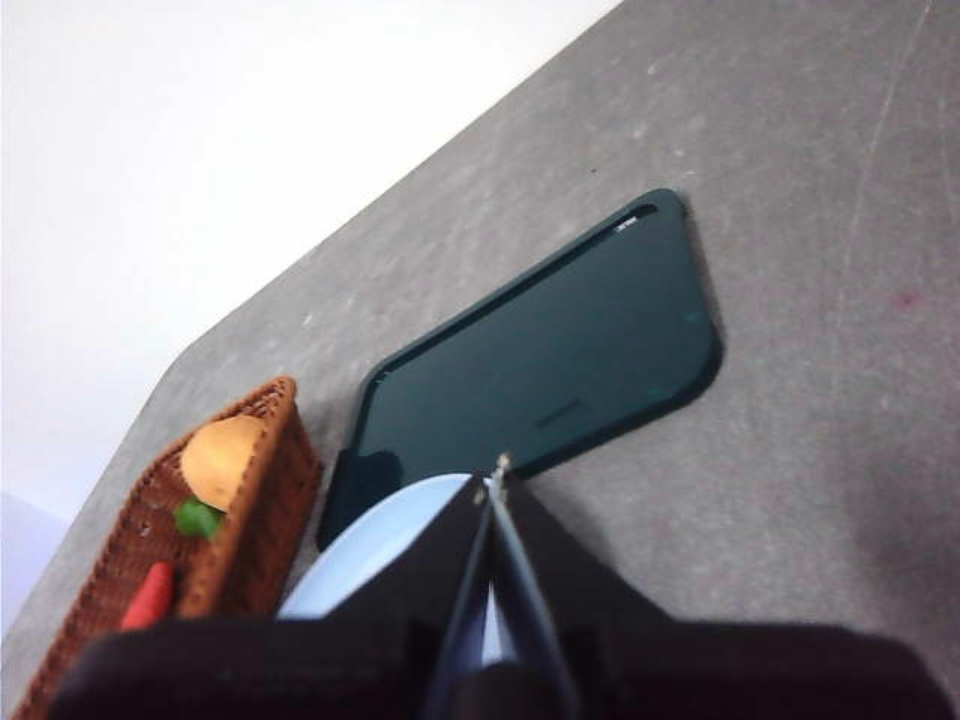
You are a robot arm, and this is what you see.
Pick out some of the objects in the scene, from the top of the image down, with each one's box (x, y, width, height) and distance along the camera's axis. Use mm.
- dark green tray: [318, 189, 404, 359]; 347 mm
- brown wicker basket: [14, 376, 307, 344]; 384 mm
- white plate: [278, 472, 193, 148]; 345 mm
- green vegetable: [174, 496, 51, 42]; 485 mm
- red chili pepper: [120, 561, 54, 69]; 451 mm

